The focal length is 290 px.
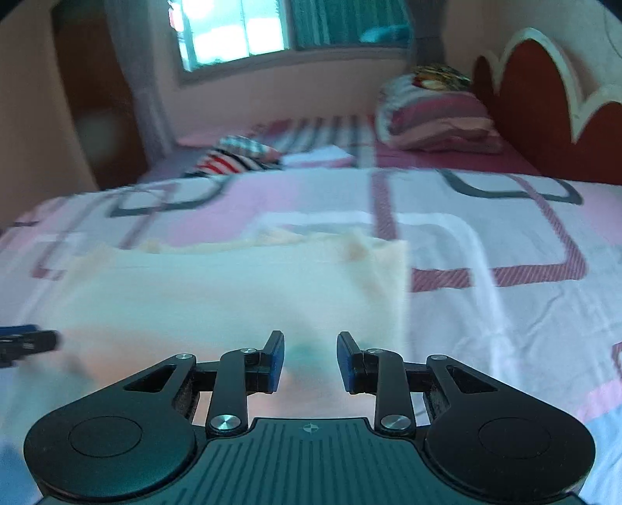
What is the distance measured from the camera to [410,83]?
1.11m

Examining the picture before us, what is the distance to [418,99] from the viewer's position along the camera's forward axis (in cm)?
100.4

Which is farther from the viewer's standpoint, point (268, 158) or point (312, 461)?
point (268, 158)

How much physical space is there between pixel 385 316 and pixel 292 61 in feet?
6.08

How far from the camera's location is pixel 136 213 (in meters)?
0.39

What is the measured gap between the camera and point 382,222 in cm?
29.2

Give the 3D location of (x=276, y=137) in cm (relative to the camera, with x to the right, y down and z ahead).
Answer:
(-18.6, -69.4, 142.7)

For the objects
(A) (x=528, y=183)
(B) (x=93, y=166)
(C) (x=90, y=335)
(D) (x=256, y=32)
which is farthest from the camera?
(B) (x=93, y=166)

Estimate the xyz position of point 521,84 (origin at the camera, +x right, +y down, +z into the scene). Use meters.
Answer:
(0.913, -0.799, 0.817)

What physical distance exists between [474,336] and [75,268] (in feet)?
1.48

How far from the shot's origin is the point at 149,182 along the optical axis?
4.095ft

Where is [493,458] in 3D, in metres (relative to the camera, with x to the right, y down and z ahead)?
(0.035, 0.037, 0.039)

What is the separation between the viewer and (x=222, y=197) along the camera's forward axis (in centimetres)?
37.5

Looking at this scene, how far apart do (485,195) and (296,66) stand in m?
1.69

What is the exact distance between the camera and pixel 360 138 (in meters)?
1.25

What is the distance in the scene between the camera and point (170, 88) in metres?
1.61

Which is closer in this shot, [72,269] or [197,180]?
[72,269]

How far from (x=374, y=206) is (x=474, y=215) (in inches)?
4.52

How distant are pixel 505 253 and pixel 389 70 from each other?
5.590 feet

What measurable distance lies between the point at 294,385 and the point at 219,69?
2.06 metres

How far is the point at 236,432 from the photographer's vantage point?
54mm

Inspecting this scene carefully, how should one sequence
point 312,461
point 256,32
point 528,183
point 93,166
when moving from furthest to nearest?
point 93,166, point 256,32, point 528,183, point 312,461

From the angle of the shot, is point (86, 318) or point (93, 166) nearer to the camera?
point (86, 318)
